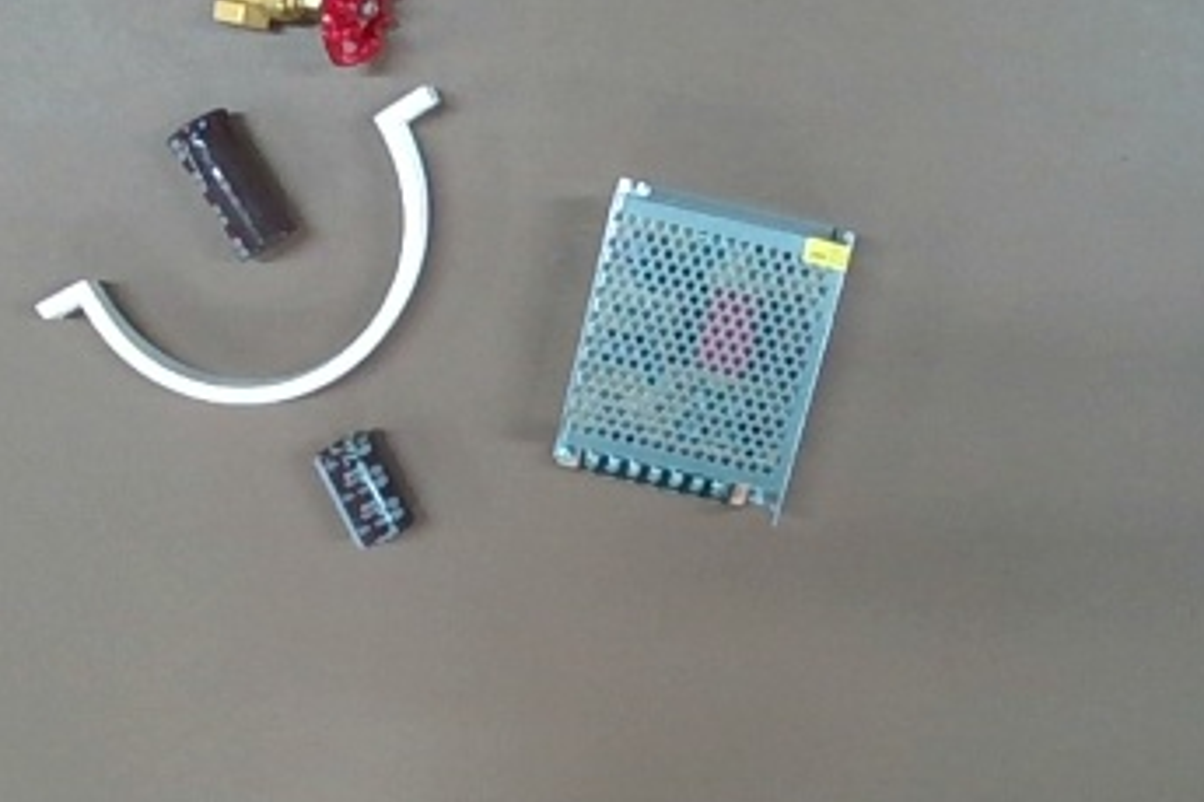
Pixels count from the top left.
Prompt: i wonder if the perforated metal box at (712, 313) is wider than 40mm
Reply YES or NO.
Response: YES

